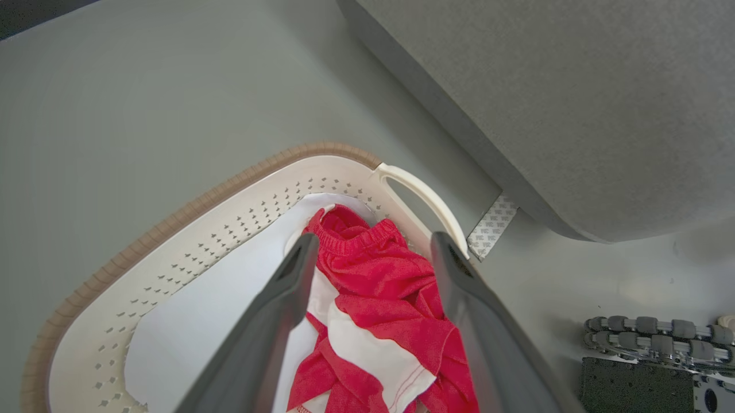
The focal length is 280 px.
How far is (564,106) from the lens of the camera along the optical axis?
274 mm

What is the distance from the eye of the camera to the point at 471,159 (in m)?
0.48

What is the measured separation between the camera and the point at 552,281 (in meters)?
0.46

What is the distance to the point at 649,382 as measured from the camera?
32.9 centimetres

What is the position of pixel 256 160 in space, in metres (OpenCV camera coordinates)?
(-0.154, -0.081, 0.385)

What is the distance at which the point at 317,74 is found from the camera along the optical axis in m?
0.45

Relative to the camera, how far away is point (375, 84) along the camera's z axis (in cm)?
47.7

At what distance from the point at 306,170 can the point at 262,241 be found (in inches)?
3.95

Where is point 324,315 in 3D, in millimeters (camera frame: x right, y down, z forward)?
(-43, 98, 282)

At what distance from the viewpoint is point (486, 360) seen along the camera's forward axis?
64 mm

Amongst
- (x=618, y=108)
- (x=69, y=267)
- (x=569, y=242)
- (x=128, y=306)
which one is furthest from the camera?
(x=569, y=242)

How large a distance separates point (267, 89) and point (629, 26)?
1.380 ft

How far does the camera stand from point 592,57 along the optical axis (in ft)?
0.77

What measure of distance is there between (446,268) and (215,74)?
463 mm

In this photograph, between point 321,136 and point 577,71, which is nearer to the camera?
point 577,71

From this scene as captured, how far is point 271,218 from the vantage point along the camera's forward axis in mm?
304

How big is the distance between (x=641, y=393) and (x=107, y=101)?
78.9 centimetres

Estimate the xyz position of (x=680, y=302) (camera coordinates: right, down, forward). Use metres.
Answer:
(0.611, 0.164, 0.514)

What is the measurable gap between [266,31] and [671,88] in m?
0.52

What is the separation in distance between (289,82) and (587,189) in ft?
1.42

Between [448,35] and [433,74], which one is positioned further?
[433,74]

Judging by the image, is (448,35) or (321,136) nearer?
(448,35)

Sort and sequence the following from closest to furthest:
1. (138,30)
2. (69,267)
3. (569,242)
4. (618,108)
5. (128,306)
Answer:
(128,306) → (618,108) → (69,267) → (138,30) → (569,242)
